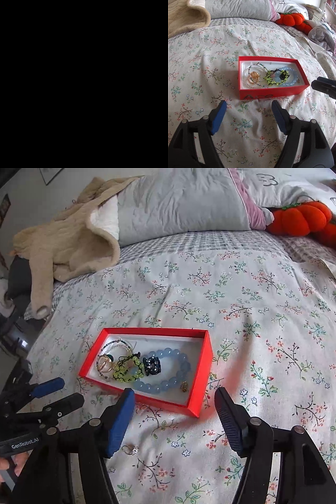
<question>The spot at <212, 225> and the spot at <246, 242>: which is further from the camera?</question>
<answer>The spot at <212, 225> is further.</answer>
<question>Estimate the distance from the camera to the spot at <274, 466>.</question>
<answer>That's 10.3 cm.</answer>
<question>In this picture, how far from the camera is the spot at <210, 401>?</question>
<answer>It's about 18.6 cm away.</answer>
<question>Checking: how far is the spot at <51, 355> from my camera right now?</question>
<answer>It's roughly 35.9 cm from the lens.</answer>
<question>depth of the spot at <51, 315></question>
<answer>Around 66.8 cm.</answer>
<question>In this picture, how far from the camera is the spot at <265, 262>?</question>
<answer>Estimated at 30.7 cm.</answer>
